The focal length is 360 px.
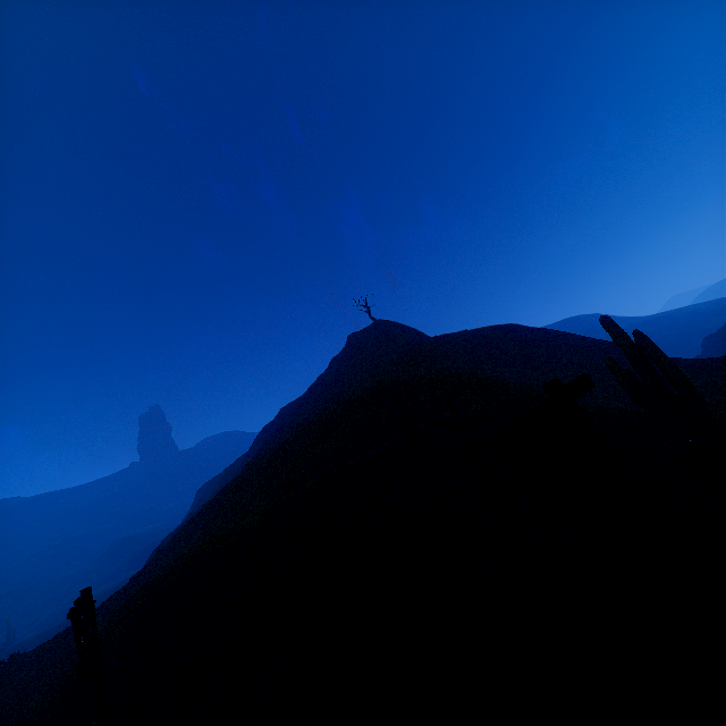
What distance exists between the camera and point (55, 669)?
17969 millimetres

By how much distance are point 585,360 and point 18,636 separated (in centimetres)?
10218

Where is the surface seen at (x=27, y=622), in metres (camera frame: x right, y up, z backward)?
(-65.74, -50.83, -71.19)

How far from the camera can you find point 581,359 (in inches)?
1045

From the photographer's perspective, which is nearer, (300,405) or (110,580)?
(300,405)

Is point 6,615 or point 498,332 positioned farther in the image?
point 6,615

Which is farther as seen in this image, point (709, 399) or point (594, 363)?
point (594, 363)

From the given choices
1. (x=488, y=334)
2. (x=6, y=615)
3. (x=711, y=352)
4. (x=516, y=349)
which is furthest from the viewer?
(x=6, y=615)

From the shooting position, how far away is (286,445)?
1697cm

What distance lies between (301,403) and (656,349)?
33.8 m

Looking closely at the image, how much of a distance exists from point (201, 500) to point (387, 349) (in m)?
48.6

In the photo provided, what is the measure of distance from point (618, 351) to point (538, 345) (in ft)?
17.5

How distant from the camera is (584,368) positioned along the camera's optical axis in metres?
24.8

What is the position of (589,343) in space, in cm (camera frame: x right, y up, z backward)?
(1762, 155, -2827)

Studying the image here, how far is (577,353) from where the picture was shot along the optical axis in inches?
1089

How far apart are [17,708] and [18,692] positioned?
1620mm

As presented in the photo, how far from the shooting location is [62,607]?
72.2m

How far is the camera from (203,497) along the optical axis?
209 feet

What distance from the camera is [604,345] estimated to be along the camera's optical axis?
27.5m

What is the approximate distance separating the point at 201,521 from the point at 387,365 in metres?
15.4

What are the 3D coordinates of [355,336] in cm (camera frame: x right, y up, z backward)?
(-86, 310, -4216)

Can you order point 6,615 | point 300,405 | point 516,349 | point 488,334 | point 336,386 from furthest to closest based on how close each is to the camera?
1. point 6,615
2. point 300,405
3. point 336,386
4. point 488,334
5. point 516,349

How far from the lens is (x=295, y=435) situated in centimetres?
1744
